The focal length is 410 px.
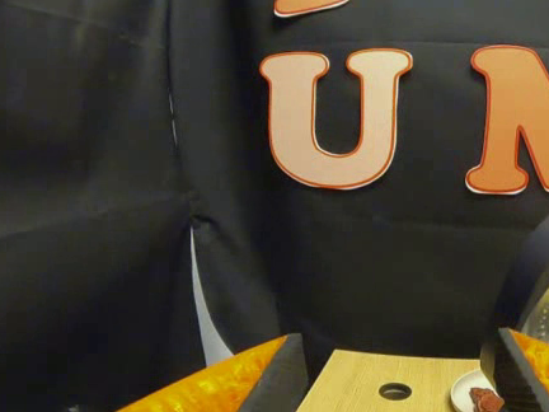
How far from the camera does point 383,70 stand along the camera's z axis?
0.719 metres

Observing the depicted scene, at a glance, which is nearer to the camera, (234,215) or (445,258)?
(445,258)

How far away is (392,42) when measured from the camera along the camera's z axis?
2.315 ft

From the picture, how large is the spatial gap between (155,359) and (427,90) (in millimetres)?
870

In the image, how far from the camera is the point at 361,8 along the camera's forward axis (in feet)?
2.368

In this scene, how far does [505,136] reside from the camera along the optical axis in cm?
64.0

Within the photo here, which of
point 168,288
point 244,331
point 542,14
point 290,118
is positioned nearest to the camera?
point 542,14

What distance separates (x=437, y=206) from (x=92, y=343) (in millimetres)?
737

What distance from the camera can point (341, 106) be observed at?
77.8 cm

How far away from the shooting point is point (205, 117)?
0.926m

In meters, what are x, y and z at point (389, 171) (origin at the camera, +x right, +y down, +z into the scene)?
(0.221, -0.076, 0.759)

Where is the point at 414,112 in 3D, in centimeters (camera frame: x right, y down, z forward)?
(25.9, -19.9, 71.0)

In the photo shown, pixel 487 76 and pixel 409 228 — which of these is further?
pixel 409 228

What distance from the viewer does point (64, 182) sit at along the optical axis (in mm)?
661

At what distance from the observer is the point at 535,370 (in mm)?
99

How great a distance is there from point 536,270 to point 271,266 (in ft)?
2.525

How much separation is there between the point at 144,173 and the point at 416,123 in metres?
0.580

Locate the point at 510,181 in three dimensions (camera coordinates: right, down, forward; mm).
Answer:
(428, -46, 653)

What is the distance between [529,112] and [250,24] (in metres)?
0.631

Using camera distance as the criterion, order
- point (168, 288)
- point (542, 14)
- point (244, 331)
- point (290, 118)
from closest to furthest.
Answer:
point (542, 14)
point (290, 118)
point (168, 288)
point (244, 331)

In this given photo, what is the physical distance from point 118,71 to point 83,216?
0.340 m

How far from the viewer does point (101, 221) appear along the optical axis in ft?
2.424

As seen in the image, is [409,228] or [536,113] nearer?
[536,113]
